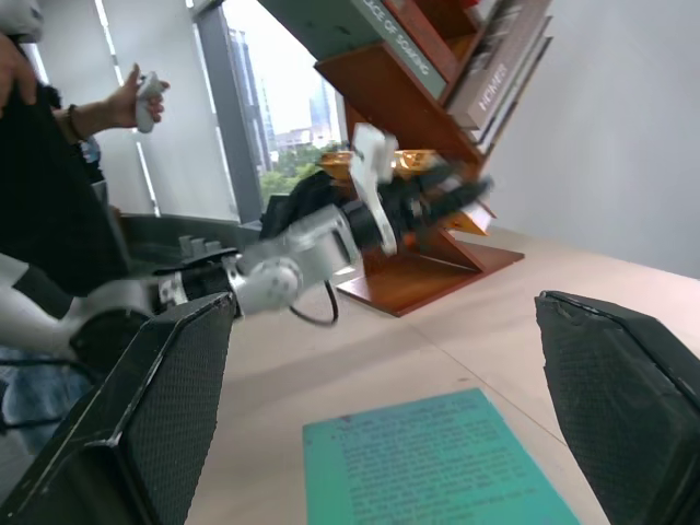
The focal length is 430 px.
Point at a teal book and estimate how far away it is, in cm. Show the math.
Position in the image: (435, 459)
Edge pixels: (304, 457), (529, 457)
Apparent size = 529 - 304 = 225 px
True size ≈ 16.6 cm
Depth = focal length · true size / apparent size = 430 · 16.6 / 225 = 31.7 cm
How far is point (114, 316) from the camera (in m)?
0.334
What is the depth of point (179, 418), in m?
0.070
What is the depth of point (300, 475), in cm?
35.9
